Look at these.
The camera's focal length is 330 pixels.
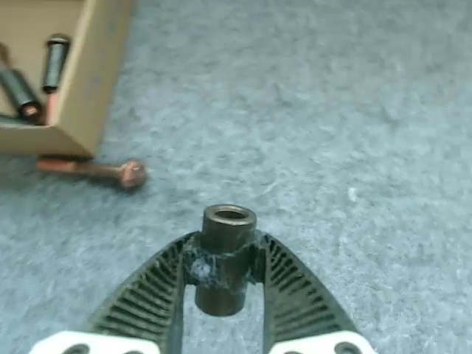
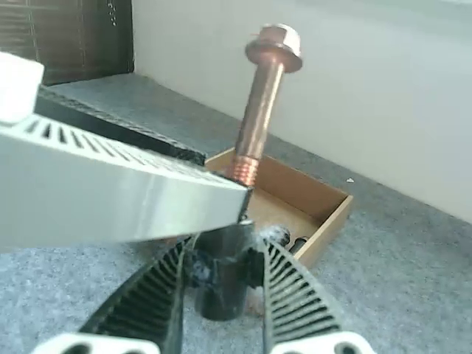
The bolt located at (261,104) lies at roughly 11.4 centimeters from the camera.
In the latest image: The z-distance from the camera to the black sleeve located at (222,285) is 10.7 centimeters.
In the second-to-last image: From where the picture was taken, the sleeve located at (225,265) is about 10.4 centimeters away.
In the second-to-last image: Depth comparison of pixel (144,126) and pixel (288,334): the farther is pixel (144,126).
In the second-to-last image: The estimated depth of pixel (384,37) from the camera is 25.3 centimeters.
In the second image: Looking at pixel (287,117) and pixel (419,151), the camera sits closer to pixel (419,151).
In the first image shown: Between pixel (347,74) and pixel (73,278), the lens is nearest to pixel (73,278).
